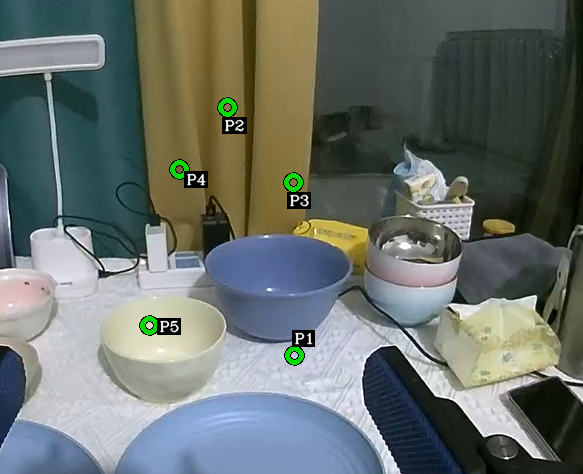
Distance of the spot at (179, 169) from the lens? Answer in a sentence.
From the look of it, the spot at (179, 169) is 63.2 cm from the camera.
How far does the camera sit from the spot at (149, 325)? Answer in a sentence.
From where the picture was taken, the spot at (149, 325) is about 45.1 cm away.
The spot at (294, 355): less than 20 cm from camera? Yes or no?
no
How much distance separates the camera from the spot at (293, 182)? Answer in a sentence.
The camera sees the spot at (293, 182) at a depth of 67.5 cm.
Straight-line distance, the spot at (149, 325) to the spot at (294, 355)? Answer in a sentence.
The distance from the spot at (149, 325) to the spot at (294, 355) is 15.8 cm.
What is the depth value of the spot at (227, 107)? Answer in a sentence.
The distance from the camera to the spot at (227, 107) is 62.9 cm.
